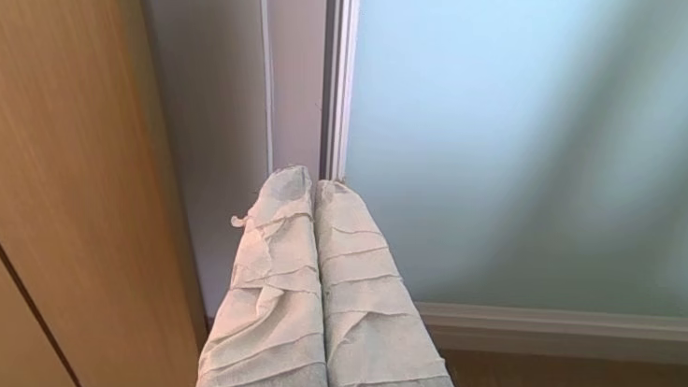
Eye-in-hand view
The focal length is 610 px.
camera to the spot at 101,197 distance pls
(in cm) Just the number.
67.7
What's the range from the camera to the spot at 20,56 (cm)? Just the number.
53.4
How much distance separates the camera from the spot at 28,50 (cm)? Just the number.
52.9
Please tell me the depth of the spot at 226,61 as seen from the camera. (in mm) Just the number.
711
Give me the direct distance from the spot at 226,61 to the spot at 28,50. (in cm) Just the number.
23.8
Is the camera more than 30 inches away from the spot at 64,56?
nope
